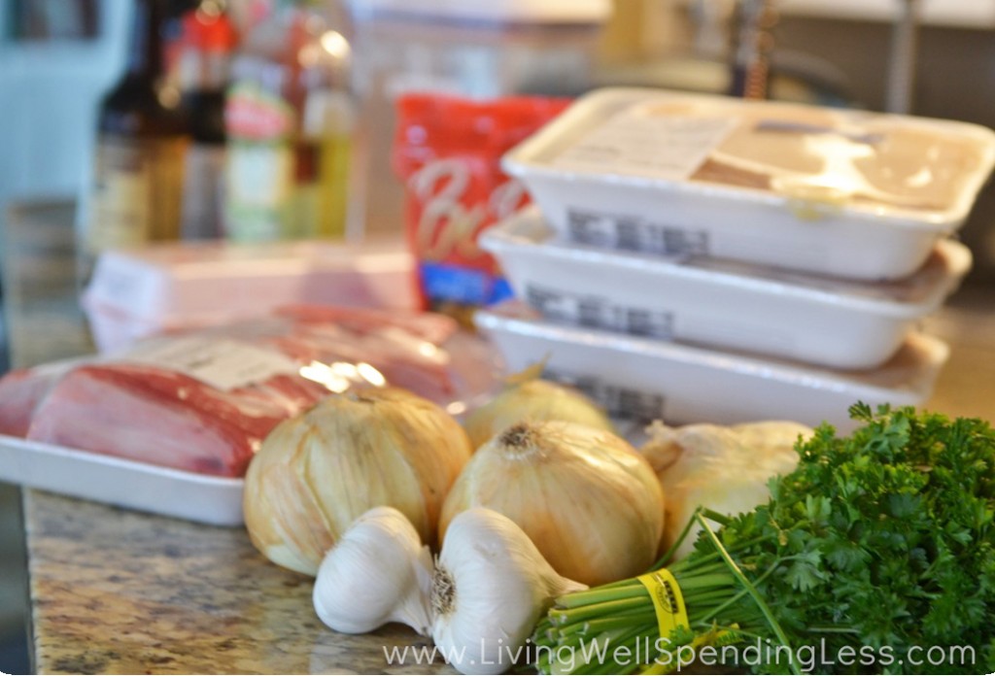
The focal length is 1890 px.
<question>How wide does the yellow onion near (349, 471) measure? (Unit: cm)</question>
<answer>9.4 cm.</answer>
<question>how long is the bottle label near (258, 165)
(Unit: cm)</question>
<answer>9.5 cm.</answer>
<question>How far from the camera would you say the white styrofoam meat tray near (723, 298) is? (Unit: cm)</question>
<answer>87.3 cm.</answer>
<question>length the white styrofoam meat tray near (723, 298) please
(Unit: cm)</question>
<answer>21.4 cm.</answer>
<question>distance from camera to the white price label near (648, 144)? (Unit: cm)</question>
<answer>90.2 cm.</answer>
